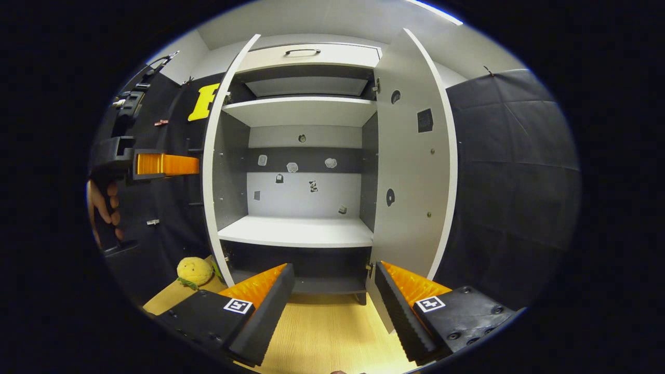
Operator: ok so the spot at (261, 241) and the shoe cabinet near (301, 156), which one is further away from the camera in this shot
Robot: shoe cabinet near (301, 156)
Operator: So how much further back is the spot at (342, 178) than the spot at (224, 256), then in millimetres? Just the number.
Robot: 265
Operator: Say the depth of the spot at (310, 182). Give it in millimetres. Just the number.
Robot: 662
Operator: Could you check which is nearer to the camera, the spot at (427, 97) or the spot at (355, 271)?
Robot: spot at (427, 97)
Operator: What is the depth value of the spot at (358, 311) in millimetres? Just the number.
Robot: 429
